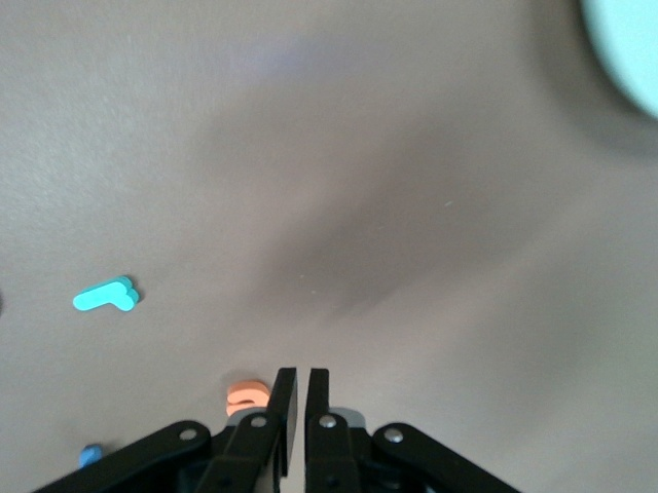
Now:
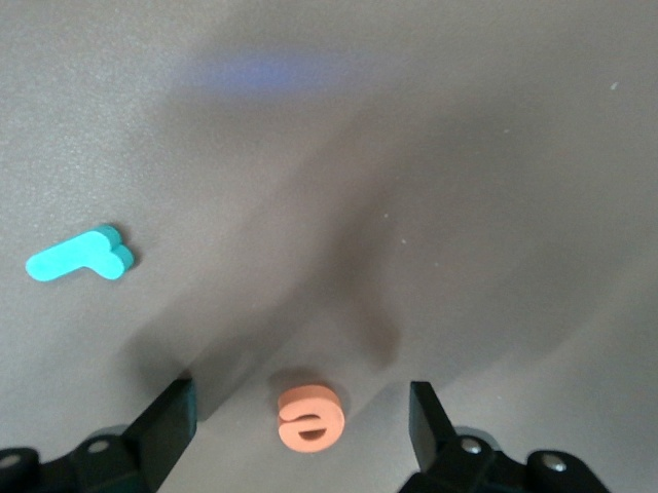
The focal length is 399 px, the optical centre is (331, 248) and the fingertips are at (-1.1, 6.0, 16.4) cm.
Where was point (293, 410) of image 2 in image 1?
[237, 397]
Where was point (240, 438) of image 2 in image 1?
[200, 414]
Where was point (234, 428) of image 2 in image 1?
[197, 408]
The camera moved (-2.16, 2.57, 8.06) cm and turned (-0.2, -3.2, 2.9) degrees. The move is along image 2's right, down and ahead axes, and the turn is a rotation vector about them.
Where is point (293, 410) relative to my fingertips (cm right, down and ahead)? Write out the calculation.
Match in image 1: (237, 397)
Lens distortion: small
Without the rotation = (237, 397) rotated by (0.2, 3.2, -2.9) degrees = (268, 398)
Disparity in x = 268 - 293 = -25 px
Pixels from centre = 268 - 331 = -63 px
Depth = (focal length × move right - pixels from centre × move ahead) / disparity = (399 × (-2.16) - (-63) × 8.06) / (-25) = (-861.84 - (-507.78)) / (-25) = -354.06 / (-25) = 14.2 cm
Right of the camera = (x - centre x) × depth / focal length = (293 - 331) × 14.2 / 399 = -1.4 cm
Down from the camera = (y - centre y) × depth / focal length = (410 - 248) × 14.2 / 399 = 5.8 cm
From the fingertips = (right, down, depth) - fingertips = (-1.4, 5.8, 14.2) - (-1.1, 6.0, 16.4) = (-0.3, -0.2, -2.2) cm
Would the fingertips close on that exact spot? yes
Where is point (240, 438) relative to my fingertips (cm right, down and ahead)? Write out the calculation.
Match in image 1: (200, 414)
Lens distortion: small, but the shift is too small to rely on once the turn is undone
Depth by eye ≈ 15.4 cm
Right of the camera = (x - centre x) × depth / focal length = (240 - 331) × 15.4 / 399 = -3.5 cm
Down from the camera = (y - centre y) × depth / focal length = (438 - 248) × 15.4 / 399 = 7.3 cm
From the fingertips = (right, down, depth) - fingertips = (-3.5, 7.3, 15.4) - (-1.1, 6.0, 16.4) = (-2.4, 1.3, -1.0) cm
Would the fingertips close on that exact spot? maybe
